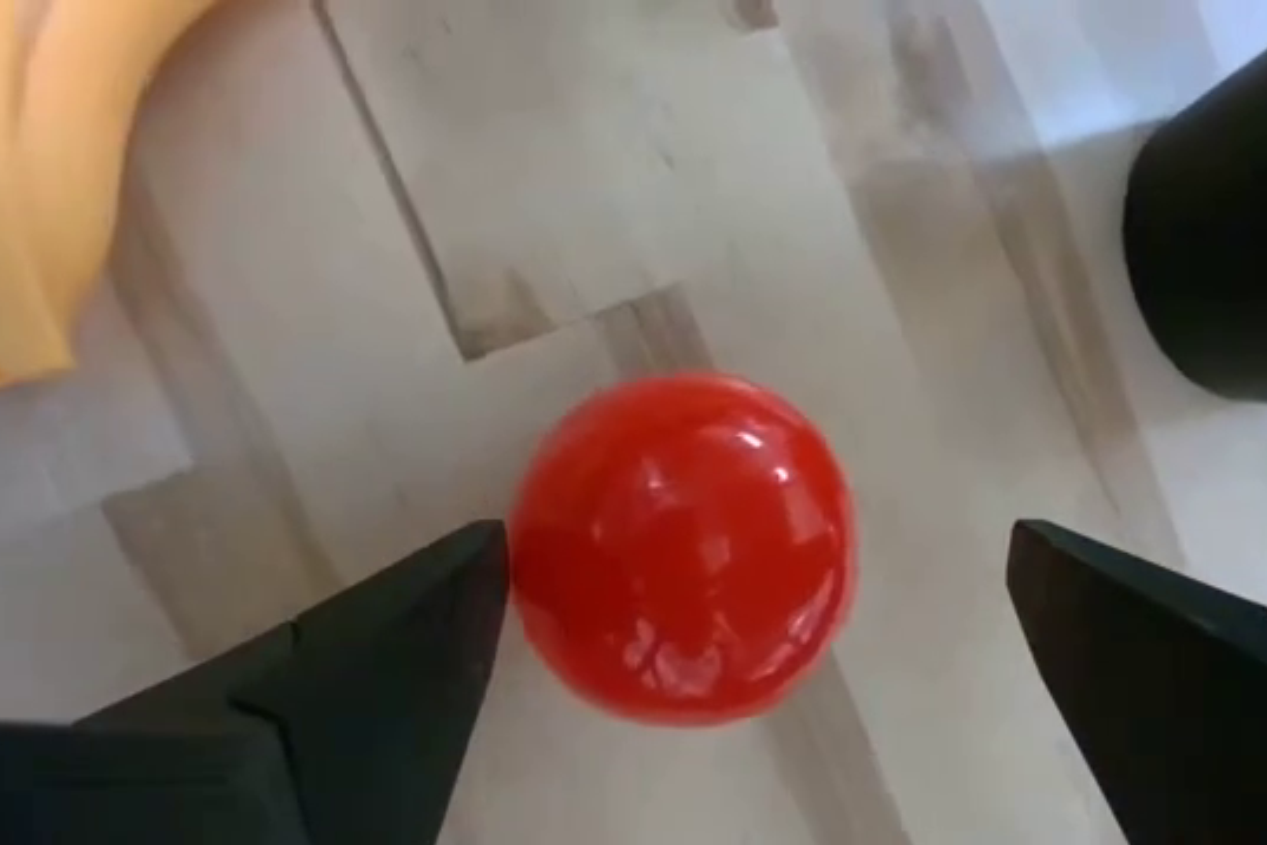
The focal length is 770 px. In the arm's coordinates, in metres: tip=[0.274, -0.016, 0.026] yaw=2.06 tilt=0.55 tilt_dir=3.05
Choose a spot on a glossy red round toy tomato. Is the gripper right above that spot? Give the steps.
Glossy red round toy tomato: pixel (683, 548)
Spot straight below the gripper: (773, 551)
Error right in the image ~ -0.013 m
Error up in the image ~ 0.000 m
Image right, in the arm's axes = (cos(yaw), sin(yaw)) = (cos(2.06), sin(2.06)) = (-0.470, 0.883)
Image up, in the arm's axes = (-sin(yaw), cos(yaw)) = (-0.883, -0.470)
Move = error right * image right + error up * image up = -0.013 * (-0.470, 0.883) + 0.000 * (-0.883, -0.470) = (0.006, -0.011) m
Target = tip + move = (0.274, -0.016) + (0.006, -0.011) = (0.280, -0.027) m
Distance to move = sqrt(0.006**2 + (-0.011)**2) = 0.013 m
Lined up (within 0.02 m)? 0.013 < 0.02, so yes
